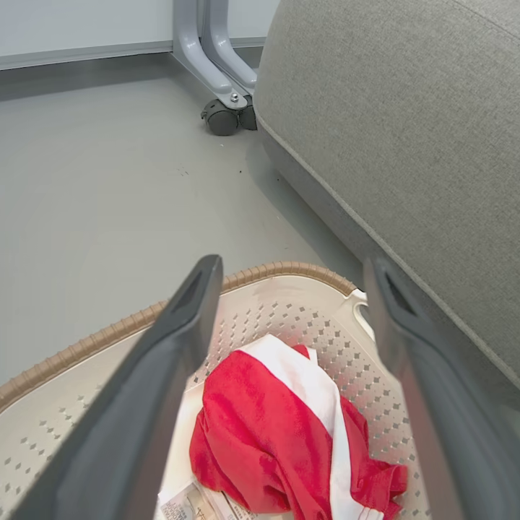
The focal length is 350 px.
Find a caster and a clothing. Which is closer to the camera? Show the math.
Caster: pixel (219, 116), depth ≈ 61.6 cm
Clothing: pixel (280, 434), depth ≈ 28.7 cm
Compare the depths: 28.7 < 61.6
Closer to the camera: clothing
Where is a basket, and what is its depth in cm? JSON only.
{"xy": [287, 300], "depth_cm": 32.1}
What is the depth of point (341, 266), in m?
0.516
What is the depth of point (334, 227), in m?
0.472
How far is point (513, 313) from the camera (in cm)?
30.3
